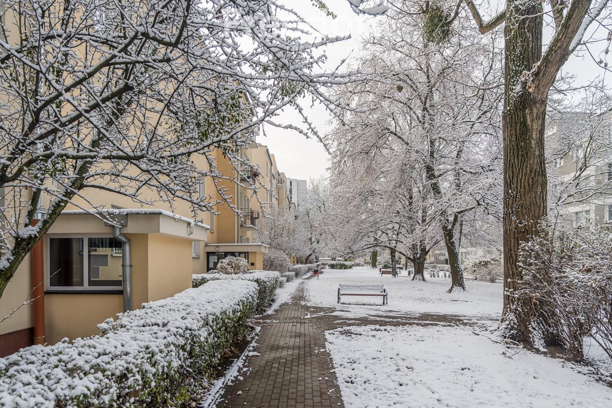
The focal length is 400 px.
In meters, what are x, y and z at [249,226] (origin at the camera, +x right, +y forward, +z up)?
(-3.65, 25.94, -1.47)

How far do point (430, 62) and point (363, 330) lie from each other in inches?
504

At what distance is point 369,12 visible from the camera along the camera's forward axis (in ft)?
7.75

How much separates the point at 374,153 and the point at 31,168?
14.6 meters

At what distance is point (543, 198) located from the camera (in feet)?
23.2

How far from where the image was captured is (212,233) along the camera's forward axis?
22.8m

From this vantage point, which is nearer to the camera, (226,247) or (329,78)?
(329,78)

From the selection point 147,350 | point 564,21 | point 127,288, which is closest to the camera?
point 147,350

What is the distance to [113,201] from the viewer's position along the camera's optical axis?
36.1 ft

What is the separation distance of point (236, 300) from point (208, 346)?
1885 mm

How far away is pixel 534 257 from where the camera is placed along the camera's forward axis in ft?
20.6

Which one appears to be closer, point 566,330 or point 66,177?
point 66,177

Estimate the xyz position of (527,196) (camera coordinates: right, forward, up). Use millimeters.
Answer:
(3920, 7109, 127)

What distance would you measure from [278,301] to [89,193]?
802 centimetres

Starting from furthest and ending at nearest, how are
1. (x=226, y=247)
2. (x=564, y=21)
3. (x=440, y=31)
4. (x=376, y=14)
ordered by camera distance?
(x=226, y=247) > (x=440, y=31) > (x=564, y=21) > (x=376, y=14)

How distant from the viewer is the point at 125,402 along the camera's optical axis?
2916mm

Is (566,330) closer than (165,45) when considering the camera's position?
No

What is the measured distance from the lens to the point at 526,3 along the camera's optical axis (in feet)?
21.8

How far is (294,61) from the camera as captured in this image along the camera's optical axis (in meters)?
3.14

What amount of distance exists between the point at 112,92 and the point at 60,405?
2360 millimetres

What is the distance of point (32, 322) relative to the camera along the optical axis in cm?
748

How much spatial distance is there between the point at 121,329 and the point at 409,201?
1944 centimetres

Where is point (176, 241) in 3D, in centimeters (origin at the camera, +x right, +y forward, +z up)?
(-304, 938, -88)
